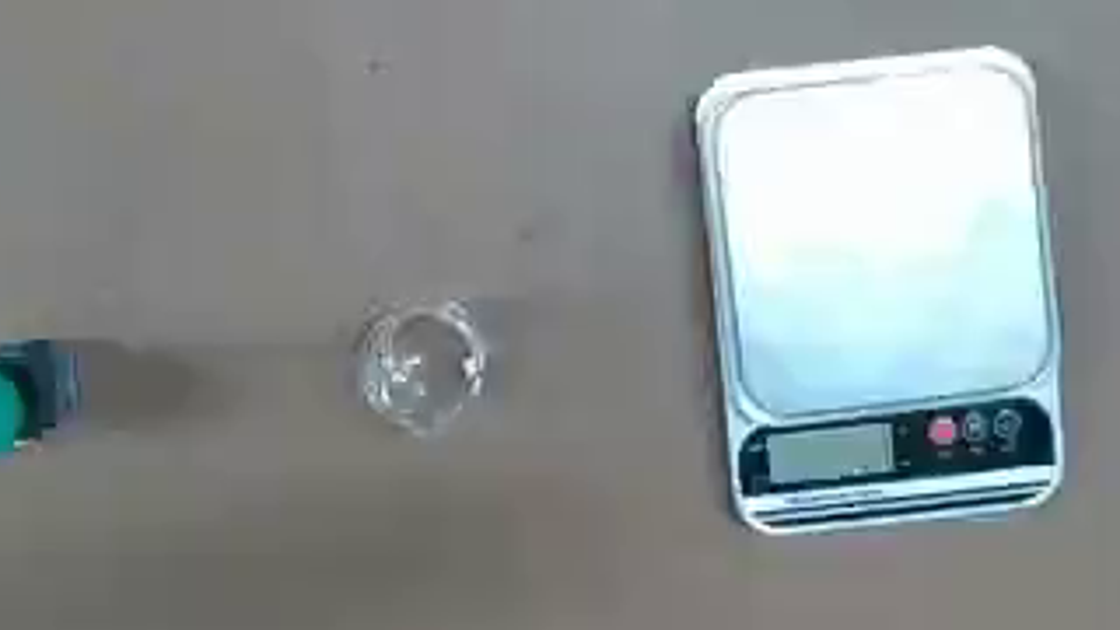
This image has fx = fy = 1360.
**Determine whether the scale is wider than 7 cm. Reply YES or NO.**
YES

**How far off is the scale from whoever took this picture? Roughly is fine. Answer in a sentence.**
The photo places the scale at a depth of 57 cm.

